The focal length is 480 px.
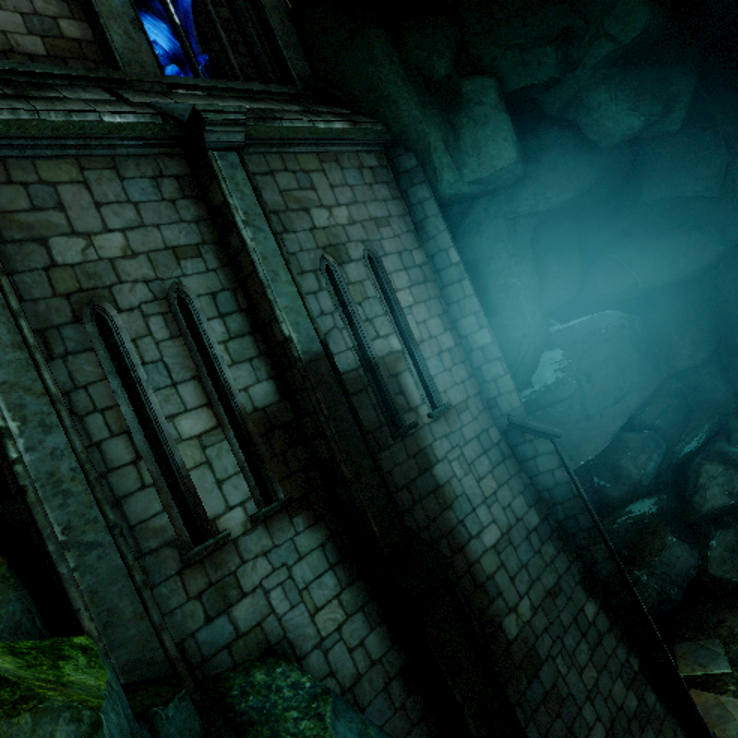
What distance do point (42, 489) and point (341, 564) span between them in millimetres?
3652

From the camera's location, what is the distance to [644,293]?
44.3 feet

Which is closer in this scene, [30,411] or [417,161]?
[30,411]

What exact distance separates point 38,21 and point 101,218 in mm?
3725

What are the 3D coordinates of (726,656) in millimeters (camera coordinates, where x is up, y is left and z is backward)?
(-6940, -8648, -11312)

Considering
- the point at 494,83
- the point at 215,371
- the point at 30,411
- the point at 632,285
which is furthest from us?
the point at 632,285

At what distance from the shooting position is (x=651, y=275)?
505 inches

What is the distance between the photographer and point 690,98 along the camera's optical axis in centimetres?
869

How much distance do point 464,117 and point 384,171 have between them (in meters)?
1.72

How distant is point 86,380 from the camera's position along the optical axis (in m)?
5.31

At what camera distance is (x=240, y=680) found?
515cm

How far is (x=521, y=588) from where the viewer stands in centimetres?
799

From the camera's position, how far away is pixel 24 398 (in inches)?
177

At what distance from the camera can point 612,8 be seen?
26.0 feet

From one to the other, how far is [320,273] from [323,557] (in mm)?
4178

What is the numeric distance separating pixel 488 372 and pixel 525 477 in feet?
6.96

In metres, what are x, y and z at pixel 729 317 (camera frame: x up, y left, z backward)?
(1.44, -10.06, -13.17)

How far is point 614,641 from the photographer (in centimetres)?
874

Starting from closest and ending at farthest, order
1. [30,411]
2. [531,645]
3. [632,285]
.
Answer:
[30,411] < [531,645] < [632,285]

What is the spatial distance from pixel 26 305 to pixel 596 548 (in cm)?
974

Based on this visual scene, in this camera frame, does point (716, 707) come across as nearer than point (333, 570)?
No

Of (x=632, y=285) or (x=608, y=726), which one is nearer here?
(x=608, y=726)

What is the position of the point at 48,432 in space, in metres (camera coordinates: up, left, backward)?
(-0.59, 2.97, -4.52)
